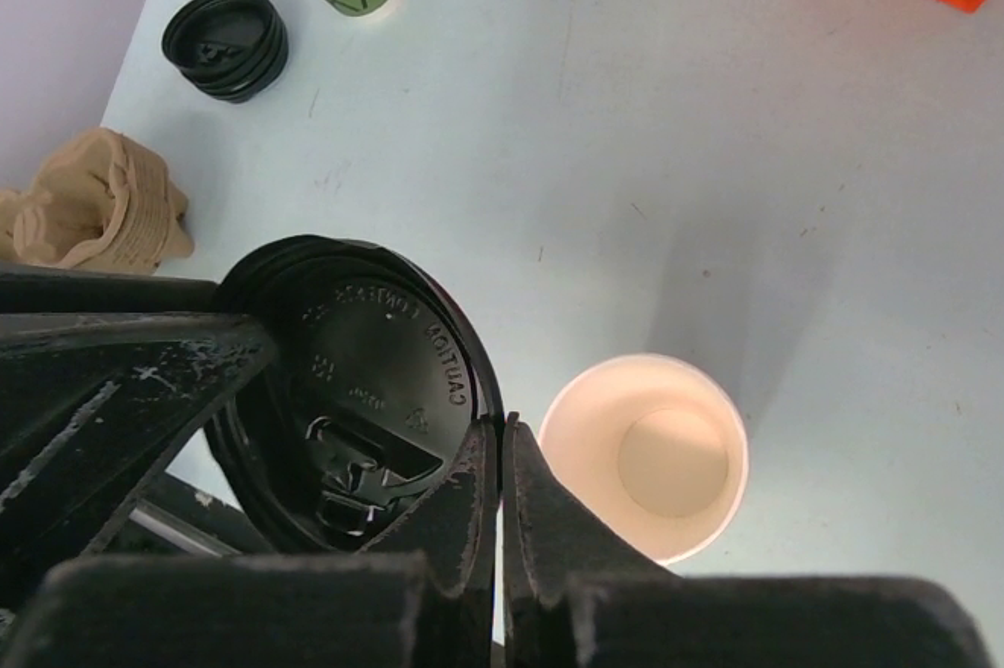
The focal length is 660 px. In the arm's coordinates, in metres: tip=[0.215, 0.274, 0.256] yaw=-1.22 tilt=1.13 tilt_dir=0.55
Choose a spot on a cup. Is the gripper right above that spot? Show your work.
Cup: at (641, 437)
Where the gripper would land: (670, 471)
Error right in the picture ≈ -0.015 m
Error up in the picture ≈ 0.019 m
Picture right, in the arm's axes = (cos(yaw), sin(yaw)) = (cos(-1.22), sin(-1.22)) = (0.344, -0.939)
Picture up, in the arm's axes = (-sin(yaw), cos(yaw)) = (0.939, 0.344)
Move = error right * picture right + error up * picture up = -0.015 * (0.344, -0.939) + 0.019 * (0.939, 0.344) = (0.013, 0.021) m
Target = tip + move = (0.215, 0.274) + (0.013, 0.021) = (0.228, 0.295) m
Length of the move = sqrt(0.013^2 + 0.021^2) = 0.025 m
Lined up (within 0.02 m)? 0.025 >= 0.02, so no
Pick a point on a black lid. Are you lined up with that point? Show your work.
Black lid: at (337, 434)
Where the gripper would land: (670, 471)
Error right in the picture ≈ -0.047 m
Error up in the picture ≈ 0.002 m
Picture right, in the arm's axes = (cos(yaw), sin(yaw)) = (cos(-1.22), sin(-1.22)) = (0.344, -0.939)
Picture up, in the arm's axes = (-sin(yaw), cos(yaw)) = (0.939, 0.344)
Move = error right * picture right + error up * picture up = -0.047 * (0.344, -0.939) + 0.002 * (0.939, 0.344) = (-0.014, 0.045) m
Target = tip + move = (0.215, 0.274) + (-0.014, 0.045) = (0.201, 0.319) m
Length of the move = sqrt((-0.014)^2 + 0.045^2) = 0.047 m
Lined up (within 0.02 m)? 0.047 >= 0.02, so no
